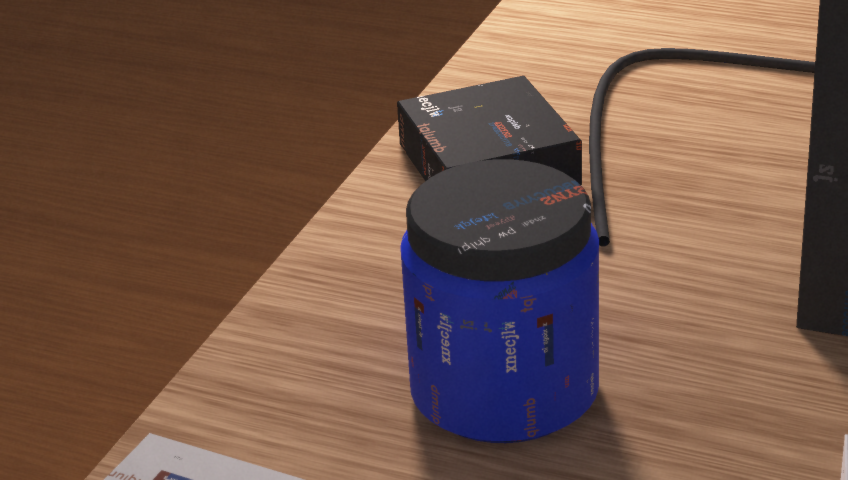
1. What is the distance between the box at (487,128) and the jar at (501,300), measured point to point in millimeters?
Around 241 mm.
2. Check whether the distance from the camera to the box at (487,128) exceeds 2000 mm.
Nope.
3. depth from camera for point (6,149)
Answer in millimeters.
Around 2725 mm.
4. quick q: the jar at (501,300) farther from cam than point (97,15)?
Nope.
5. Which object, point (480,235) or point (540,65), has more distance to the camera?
Point (540,65).
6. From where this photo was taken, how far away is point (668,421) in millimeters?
Around 775 mm.
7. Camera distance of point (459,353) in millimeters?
Around 741 mm.
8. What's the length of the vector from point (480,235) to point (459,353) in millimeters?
Around 52 mm.
